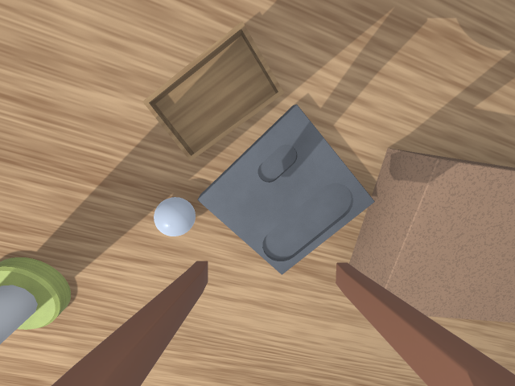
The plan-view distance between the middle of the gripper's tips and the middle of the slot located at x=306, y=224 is 0.049 meters.
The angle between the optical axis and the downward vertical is 19 degrees.
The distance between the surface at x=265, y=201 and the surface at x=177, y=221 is 0.089 meters.
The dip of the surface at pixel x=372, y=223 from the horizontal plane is 90 degrees.
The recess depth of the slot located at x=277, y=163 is 0.004 meters.
